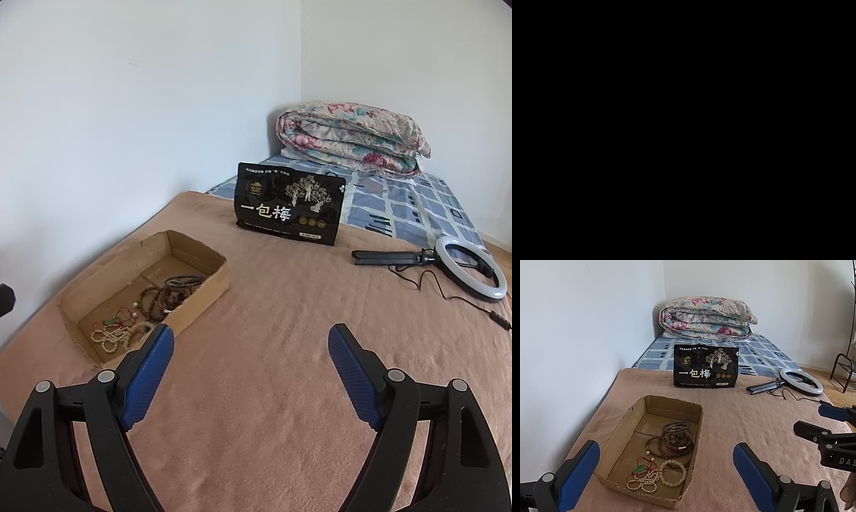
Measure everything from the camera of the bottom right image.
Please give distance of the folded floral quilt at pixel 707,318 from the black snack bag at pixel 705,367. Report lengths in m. 0.720 metres.
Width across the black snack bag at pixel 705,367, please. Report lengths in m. 0.150 metres.
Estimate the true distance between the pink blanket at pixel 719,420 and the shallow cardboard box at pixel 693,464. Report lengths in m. 0.207 metres.
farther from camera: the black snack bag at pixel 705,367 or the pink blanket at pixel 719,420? The black snack bag.
